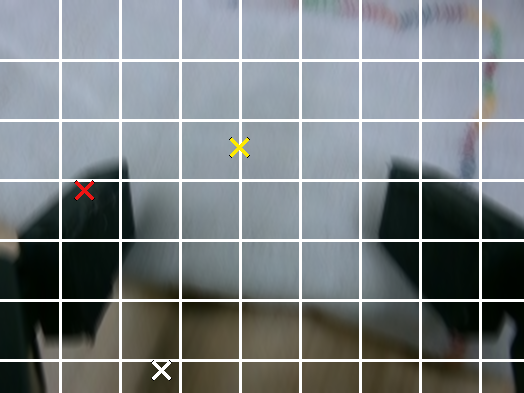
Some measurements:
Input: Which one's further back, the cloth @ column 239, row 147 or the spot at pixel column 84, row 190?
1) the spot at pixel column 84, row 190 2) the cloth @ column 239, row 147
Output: 2)
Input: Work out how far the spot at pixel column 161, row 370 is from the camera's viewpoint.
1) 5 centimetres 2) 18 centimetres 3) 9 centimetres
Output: 3)
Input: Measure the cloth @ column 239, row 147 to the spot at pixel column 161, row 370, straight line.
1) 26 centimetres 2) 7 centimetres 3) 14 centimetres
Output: 2)
